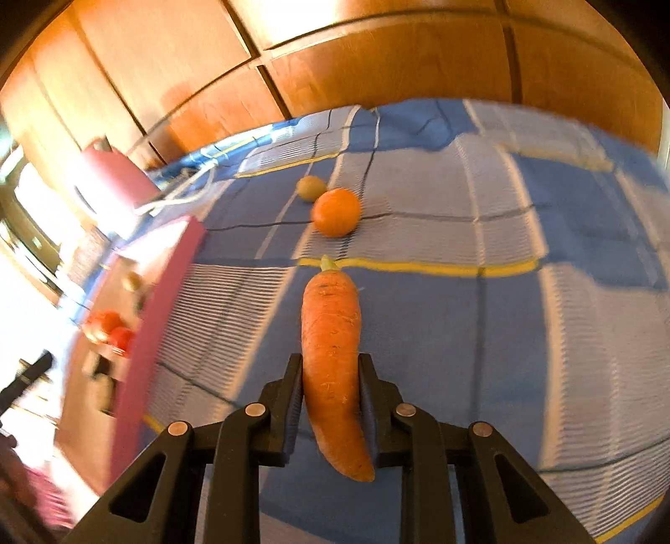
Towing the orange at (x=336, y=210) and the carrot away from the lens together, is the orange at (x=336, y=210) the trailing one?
no
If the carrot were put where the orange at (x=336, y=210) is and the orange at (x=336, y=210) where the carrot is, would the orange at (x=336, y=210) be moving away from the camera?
no
